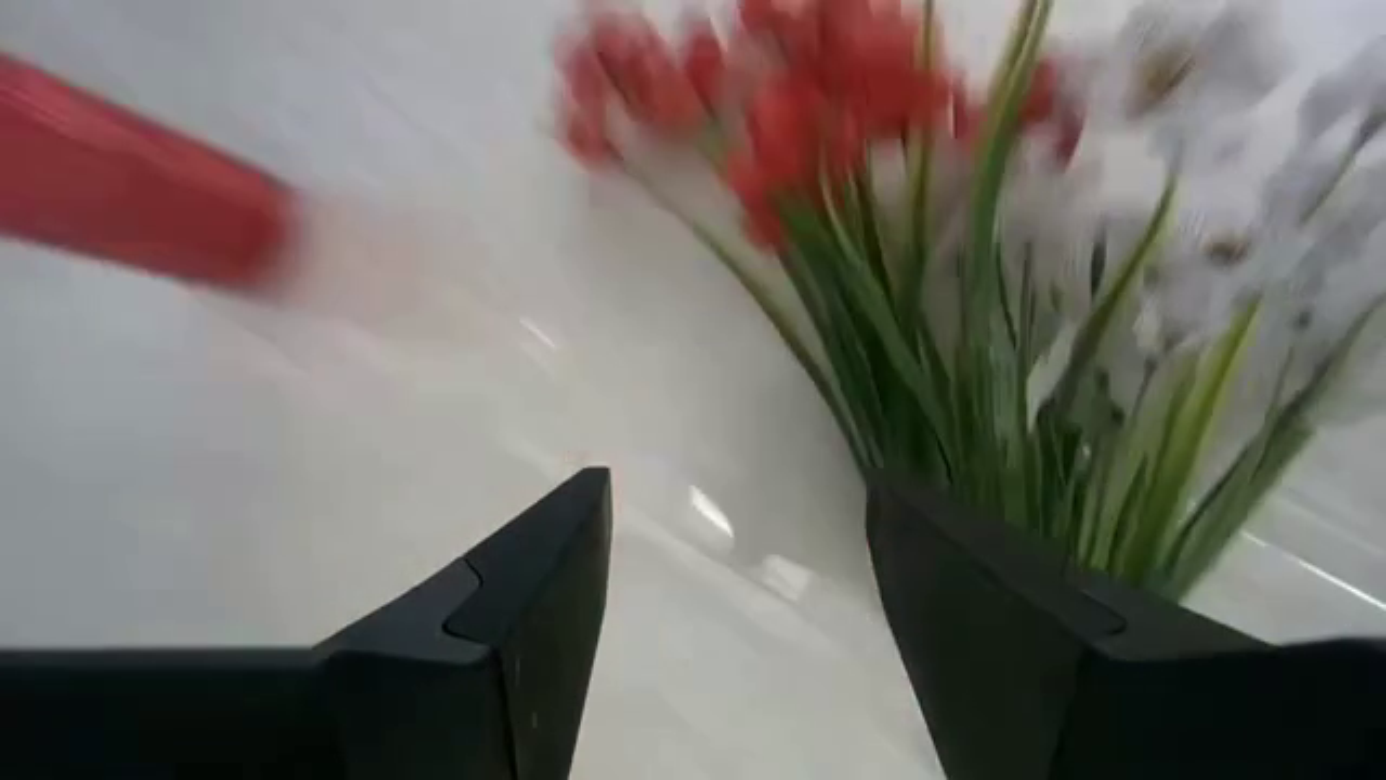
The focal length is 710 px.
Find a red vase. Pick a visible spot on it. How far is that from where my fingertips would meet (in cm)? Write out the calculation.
Where the fingertips would meet: pixel (758, 501), depth ≈ 10.9 cm
Red vase: pixel (122, 193), depth ≈ 21.7 cm
Forward = object depth − fingertip depth = 21.7 − 10.9 = 10.8 cm
Right of the fingertips ≈ -18.7 cm
Down from the fingertips ≈ -7.7 cm
Straight-line distance = √(forward² + right² + down²) = √(10.8² + (-18.7)² + (-7.7)²) = 22.9 cm
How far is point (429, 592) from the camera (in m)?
0.067
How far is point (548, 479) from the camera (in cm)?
22.7
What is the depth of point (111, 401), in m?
0.260
